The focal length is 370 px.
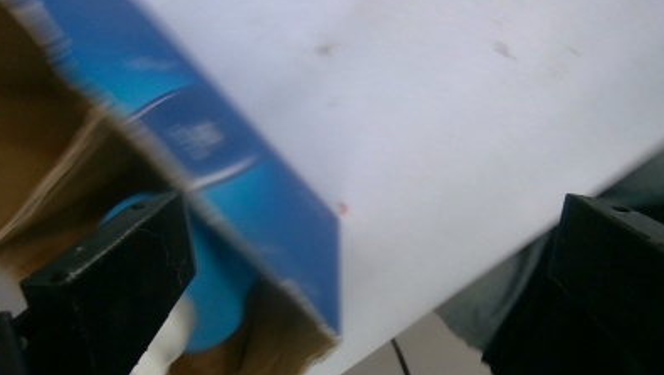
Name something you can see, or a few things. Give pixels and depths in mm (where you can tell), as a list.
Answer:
- box (256, 199): 211 mm
- bottle (217, 300)

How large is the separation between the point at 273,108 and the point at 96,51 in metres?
0.145

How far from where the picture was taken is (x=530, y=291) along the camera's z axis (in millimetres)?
448

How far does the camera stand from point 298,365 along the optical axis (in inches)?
7.65

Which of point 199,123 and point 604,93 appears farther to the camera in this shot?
point 604,93

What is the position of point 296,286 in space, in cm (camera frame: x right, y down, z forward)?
(-1.7, 4.9, 18.1)

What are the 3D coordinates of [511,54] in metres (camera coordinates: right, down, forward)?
(0.147, -0.108, 0.296)

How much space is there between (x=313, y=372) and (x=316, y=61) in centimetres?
31.8

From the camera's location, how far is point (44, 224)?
0.199m

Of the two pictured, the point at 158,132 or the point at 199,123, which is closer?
the point at 158,132

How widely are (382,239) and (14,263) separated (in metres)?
0.264

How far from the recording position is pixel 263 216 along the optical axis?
20.3 cm

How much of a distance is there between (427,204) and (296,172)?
0.123m

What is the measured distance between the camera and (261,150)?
288 mm

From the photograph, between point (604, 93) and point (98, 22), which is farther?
point (604, 93)

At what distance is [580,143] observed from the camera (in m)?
0.319

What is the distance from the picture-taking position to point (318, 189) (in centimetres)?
33.0

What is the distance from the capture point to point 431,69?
0.983 ft
